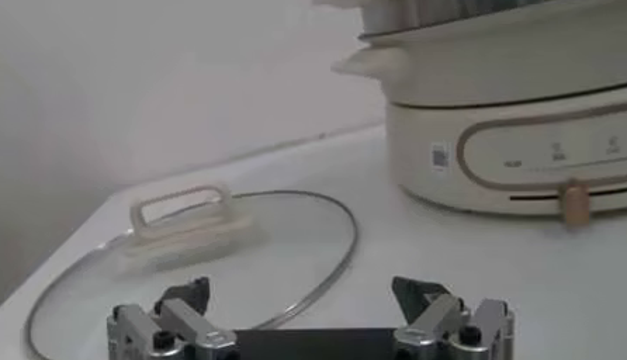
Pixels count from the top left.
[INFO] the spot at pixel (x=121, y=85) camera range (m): 0.696
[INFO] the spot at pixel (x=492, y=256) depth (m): 0.317
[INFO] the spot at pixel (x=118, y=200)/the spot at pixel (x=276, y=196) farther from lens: spot at pixel (x=118, y=200)
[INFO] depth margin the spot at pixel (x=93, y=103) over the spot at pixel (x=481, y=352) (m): 0.551
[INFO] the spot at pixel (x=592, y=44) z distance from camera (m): 0.285
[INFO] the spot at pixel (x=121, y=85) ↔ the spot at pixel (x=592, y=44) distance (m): 0.623
